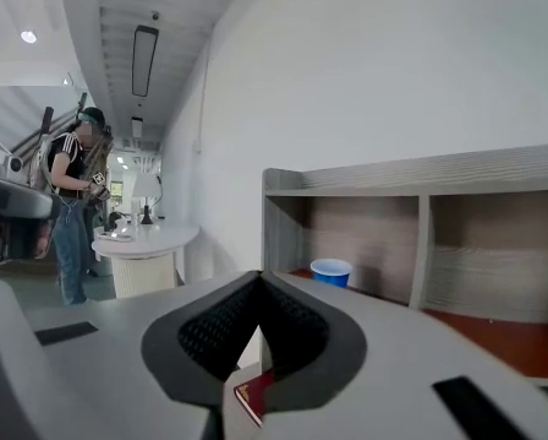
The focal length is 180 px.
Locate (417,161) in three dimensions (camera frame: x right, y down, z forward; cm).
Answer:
(24.7, -9.0, 25.9)

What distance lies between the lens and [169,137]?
8.842 ft

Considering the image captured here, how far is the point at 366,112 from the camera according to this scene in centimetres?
32.7

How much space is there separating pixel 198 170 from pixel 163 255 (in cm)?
74.5

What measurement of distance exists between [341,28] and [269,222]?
54.7 centimetres

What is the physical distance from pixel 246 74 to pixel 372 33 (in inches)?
24.44

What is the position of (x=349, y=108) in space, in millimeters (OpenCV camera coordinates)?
(177, -248, 356)

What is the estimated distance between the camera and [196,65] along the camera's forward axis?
5.012ft

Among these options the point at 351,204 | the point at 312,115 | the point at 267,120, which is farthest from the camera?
the point at 267,120

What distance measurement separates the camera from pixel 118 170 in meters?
3.863

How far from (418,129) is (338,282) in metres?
0.306

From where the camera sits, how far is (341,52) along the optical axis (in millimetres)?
333

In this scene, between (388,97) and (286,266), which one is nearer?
(388,97)

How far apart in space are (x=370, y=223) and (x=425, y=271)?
184 mm

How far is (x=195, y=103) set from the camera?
4.675 feet

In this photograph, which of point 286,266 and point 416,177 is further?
point 286,266

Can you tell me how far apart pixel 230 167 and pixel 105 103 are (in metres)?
3.365

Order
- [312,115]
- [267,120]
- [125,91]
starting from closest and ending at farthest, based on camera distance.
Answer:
[312,115] < [267,120] < [125,91]

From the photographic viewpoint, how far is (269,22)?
1.717ft

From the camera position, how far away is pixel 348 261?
1.343 feet

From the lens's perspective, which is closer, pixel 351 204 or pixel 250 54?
pixel 351 204

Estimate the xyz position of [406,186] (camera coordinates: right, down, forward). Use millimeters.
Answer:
(161, -34, 195)

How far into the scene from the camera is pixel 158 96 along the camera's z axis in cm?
229.2
